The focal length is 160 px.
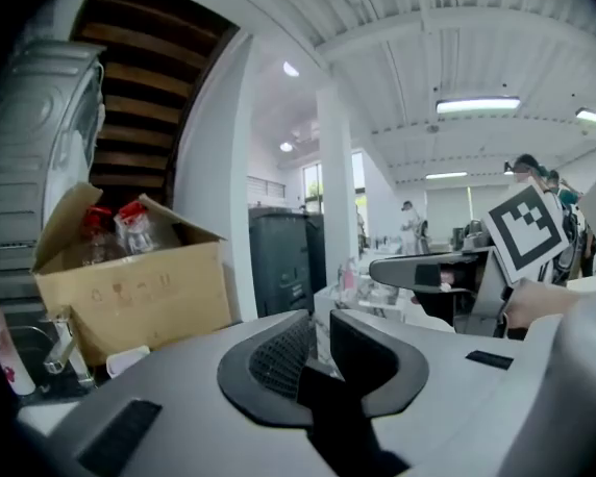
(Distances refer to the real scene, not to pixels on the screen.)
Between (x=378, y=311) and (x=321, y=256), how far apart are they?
0.915 metres

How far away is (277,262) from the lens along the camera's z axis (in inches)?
42.51

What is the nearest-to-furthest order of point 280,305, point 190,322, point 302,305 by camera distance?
point 190,322
point 280,305
point 302,305

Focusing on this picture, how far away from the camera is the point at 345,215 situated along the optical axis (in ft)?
4.069

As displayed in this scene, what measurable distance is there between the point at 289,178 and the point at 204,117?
485.6cm

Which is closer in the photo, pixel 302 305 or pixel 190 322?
pixel 190 322

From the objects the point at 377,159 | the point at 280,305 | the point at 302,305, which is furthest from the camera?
the point at 377,159

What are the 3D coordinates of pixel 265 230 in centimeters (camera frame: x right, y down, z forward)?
(-21.8, -5.1, 104.5)

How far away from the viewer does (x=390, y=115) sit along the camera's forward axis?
1.798m

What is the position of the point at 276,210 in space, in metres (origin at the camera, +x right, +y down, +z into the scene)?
(-0.143, -0.183, 1.043)

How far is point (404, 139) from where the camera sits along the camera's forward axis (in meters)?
2.081

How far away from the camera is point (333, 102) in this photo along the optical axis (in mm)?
1207

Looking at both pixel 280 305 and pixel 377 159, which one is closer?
pixel 280 305

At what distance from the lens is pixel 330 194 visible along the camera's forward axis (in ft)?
4.294

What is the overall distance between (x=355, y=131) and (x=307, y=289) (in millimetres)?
2253

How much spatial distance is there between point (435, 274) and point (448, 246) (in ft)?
19.496

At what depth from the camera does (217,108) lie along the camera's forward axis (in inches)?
35.27

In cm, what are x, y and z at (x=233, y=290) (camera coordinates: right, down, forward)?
(-32.6, 26.0, 76.5)

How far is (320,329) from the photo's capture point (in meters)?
0.828

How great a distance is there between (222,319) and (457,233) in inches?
240.78

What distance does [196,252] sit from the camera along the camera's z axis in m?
0.397

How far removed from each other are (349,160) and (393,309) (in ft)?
4.091
